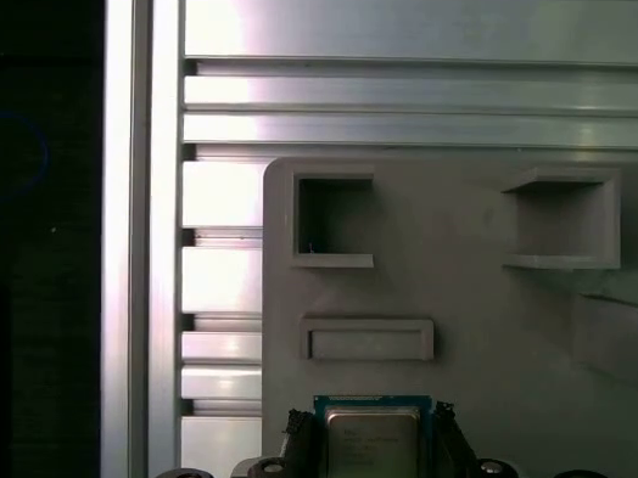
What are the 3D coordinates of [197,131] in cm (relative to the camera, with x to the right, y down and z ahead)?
(-5.7, -5.0, 22.9)

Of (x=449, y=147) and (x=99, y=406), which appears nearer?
(x=449, y=147)

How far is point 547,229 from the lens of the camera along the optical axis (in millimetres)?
213

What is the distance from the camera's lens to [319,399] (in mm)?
149

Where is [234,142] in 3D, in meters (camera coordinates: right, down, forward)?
(-0.039, -0.045, 0.228)

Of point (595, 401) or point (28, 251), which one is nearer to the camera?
point (595, 401)

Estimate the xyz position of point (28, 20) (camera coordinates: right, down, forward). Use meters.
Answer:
(-0.651, -0.492, 1.108)

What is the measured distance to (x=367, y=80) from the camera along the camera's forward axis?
225 mm

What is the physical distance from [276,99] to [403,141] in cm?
6.3

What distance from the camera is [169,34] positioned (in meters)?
0.229

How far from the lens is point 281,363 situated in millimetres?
218

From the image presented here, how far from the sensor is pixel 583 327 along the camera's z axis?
0.682ft

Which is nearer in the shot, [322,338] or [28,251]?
[322,338]

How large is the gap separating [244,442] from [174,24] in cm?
19.9

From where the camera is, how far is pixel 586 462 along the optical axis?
213 millimetres

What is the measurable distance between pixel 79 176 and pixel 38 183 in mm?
95

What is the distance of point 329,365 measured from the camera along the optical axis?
8.54 inches

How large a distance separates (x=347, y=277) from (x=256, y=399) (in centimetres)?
7.2

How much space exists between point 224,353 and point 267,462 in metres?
0.118

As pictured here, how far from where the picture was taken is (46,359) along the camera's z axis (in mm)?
1098

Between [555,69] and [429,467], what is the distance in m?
0.187
